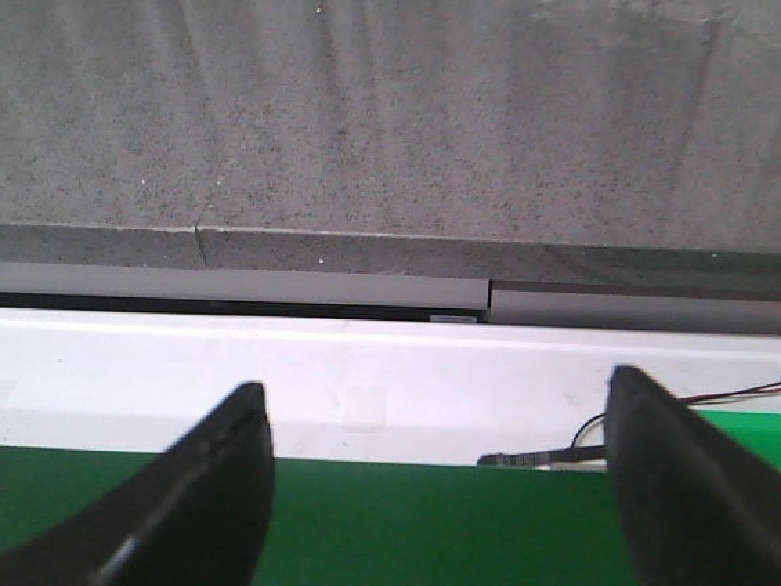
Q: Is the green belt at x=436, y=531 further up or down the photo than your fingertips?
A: Down
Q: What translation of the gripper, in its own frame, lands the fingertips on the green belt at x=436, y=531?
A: 0.002m to the left, 0.197m down and 0.183m forward
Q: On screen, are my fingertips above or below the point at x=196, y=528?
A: Above
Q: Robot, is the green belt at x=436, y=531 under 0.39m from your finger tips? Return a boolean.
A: True
